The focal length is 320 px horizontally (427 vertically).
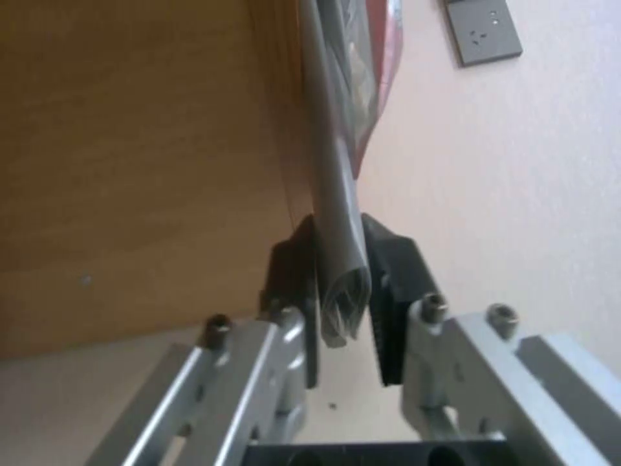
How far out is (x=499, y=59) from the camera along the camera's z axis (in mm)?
438

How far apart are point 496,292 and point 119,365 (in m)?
0.441

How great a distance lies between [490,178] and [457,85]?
0.111 meters

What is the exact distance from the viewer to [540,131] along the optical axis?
408mm

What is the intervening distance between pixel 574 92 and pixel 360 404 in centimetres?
42.1

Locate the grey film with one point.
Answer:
(339, 279)

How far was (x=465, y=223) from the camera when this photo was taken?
381 mm

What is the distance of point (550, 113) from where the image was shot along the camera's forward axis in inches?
16.30

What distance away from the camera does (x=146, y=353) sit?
0.360 metres

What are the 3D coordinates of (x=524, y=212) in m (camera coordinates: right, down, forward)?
(0.260, -0.019, 0.381)

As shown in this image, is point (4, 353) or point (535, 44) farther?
point (535, 44)

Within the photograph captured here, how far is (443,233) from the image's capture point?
14.96 inches

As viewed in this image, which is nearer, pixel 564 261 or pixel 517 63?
pixel 564 261

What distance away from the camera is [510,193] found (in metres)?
0.388

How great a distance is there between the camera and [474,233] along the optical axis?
14.86 inches

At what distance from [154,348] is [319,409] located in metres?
0.195

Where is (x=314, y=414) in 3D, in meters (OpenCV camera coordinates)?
(0.003, 0.146, 0.337)
